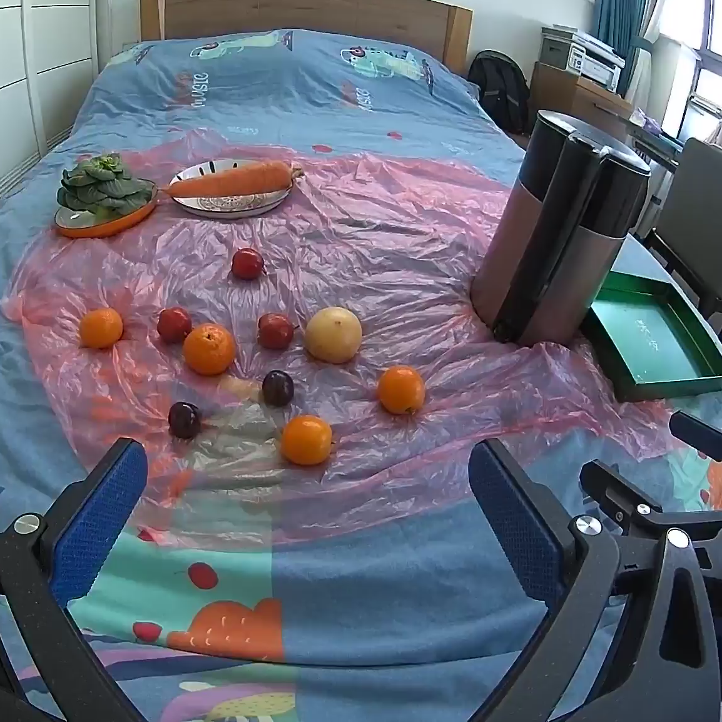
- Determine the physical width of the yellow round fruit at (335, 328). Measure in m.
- I'd estimate 0.050 meters.
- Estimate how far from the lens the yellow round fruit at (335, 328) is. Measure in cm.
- It's roughly 33.3 centimeters from the lens.
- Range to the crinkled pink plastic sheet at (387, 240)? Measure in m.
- Approximately 0.464 meters.
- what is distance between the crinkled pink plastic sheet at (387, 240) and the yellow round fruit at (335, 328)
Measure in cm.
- My estimate is 18.8 centimeters.
